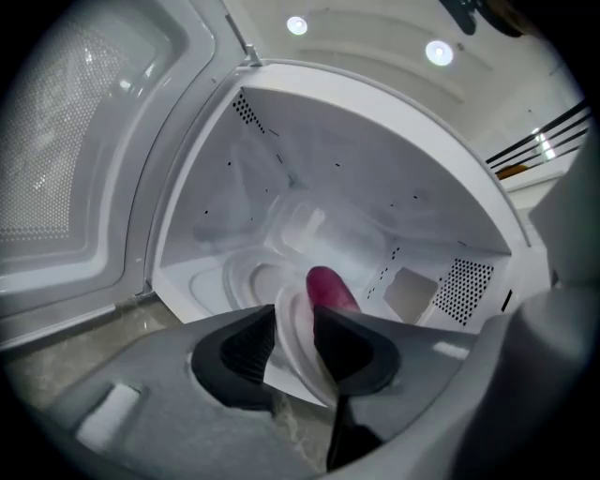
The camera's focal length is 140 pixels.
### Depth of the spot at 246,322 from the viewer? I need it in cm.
7.0 centimeters

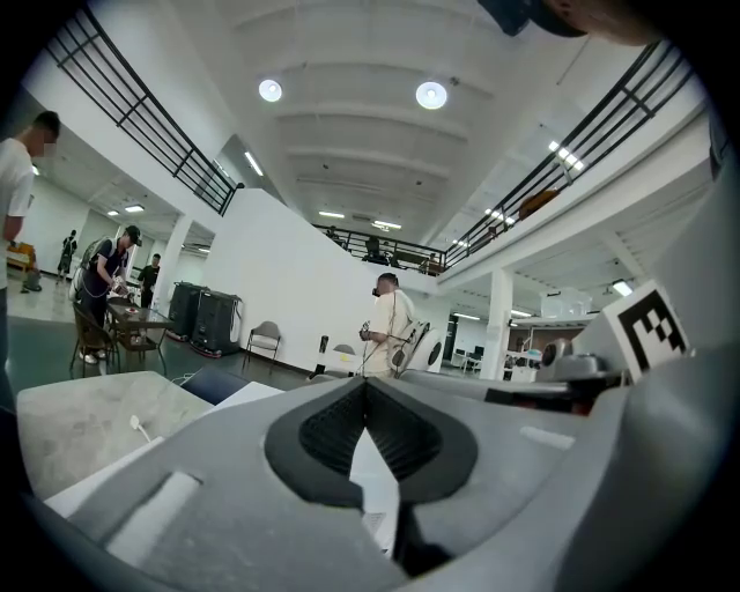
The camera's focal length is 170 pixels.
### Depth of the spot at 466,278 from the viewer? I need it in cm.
348.5 centimeters

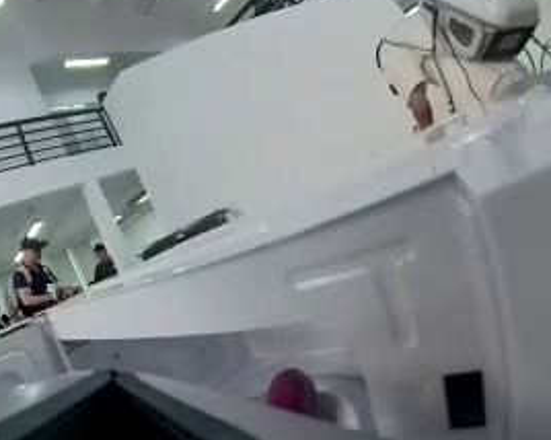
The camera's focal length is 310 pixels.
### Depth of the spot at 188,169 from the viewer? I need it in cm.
400.5 centimeters

